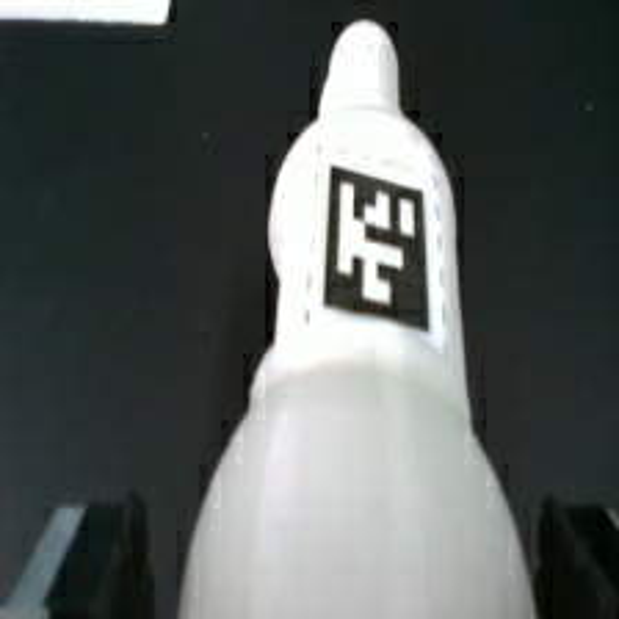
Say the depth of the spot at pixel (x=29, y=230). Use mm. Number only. 142
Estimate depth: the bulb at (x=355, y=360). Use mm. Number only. 73
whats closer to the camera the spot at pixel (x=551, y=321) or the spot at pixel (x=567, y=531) spot at pixel (x=567, y=531)
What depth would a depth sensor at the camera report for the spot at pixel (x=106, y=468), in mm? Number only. 120
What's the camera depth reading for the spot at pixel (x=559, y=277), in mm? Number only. 128
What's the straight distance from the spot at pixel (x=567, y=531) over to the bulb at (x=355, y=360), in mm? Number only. 40
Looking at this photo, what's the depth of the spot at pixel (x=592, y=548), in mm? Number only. 71
